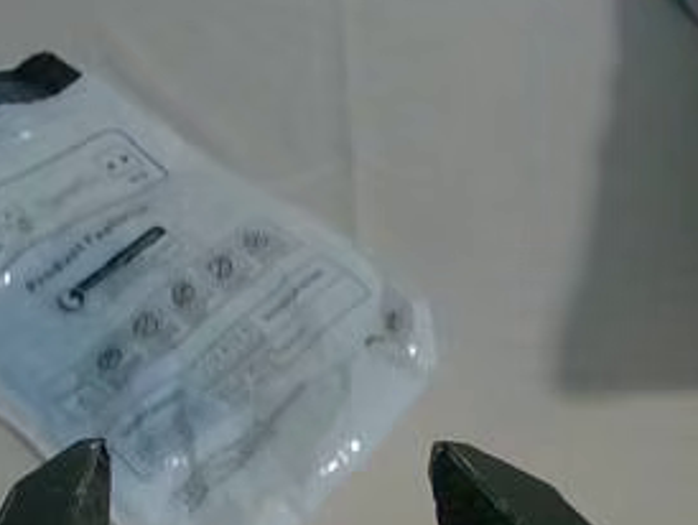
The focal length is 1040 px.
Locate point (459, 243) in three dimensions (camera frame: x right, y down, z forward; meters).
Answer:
(0.053, -0.008, 0.525)

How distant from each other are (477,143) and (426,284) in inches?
4.22

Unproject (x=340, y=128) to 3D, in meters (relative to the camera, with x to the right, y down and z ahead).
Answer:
(-0.006, -0.072, 0.580)

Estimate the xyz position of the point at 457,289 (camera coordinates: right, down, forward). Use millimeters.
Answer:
(50, 13, 504)

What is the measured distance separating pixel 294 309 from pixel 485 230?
4.46 inches

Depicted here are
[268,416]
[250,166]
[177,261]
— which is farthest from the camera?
[250,166]

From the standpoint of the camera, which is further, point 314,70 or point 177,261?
point 314,70

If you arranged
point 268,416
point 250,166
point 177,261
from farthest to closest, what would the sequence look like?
point 250,166 → point 177,261 → point 268,416

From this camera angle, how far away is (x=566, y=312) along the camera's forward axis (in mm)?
500

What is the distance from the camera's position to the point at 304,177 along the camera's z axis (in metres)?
0.55

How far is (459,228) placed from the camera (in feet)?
1.75

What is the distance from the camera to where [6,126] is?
55.0 centimetres

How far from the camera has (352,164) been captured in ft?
1.84

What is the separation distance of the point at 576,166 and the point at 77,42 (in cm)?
29.2

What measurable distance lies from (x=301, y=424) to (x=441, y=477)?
326mm

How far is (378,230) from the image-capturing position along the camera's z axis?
0.53 meters

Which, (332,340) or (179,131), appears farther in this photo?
(179,131)

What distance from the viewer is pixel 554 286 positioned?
1.673 ft

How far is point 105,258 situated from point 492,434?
19.5 cm

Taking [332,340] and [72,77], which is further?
[72,77]

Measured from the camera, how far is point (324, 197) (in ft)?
1.77

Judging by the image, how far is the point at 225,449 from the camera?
42.4 centimetres

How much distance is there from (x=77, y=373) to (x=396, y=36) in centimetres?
30.5
